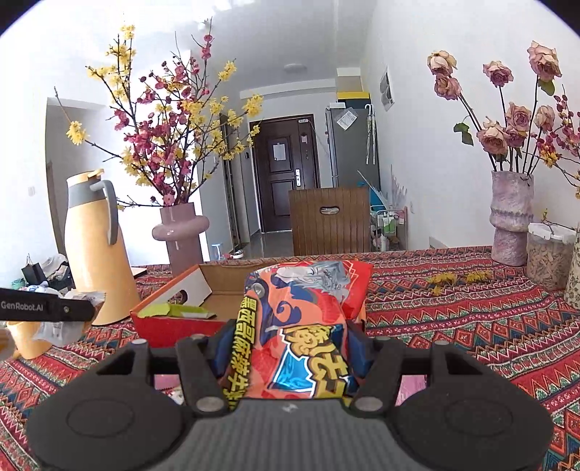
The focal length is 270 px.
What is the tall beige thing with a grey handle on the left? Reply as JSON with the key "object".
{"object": "jug"}
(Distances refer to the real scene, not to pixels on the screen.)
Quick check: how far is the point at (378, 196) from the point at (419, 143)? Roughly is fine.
92 centimetres
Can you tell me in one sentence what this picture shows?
A black robotic gripper holds a shiny, colourful packet above a patterned table, with an open box and vases of flowers beyond it.
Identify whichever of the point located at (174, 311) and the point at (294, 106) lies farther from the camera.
the point at (294, 106)
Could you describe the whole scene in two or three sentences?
A black gripper in the foreground holds a shiny red, yellow and blue packet over a table with a busy red and dark pattern. Behind it are an open box, a tall beige jug and vases of flowers on both sides. The room has white walls, with a dark door and a grey fridge-like cabinet in the background.
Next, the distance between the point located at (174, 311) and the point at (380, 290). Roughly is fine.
37 centimetres
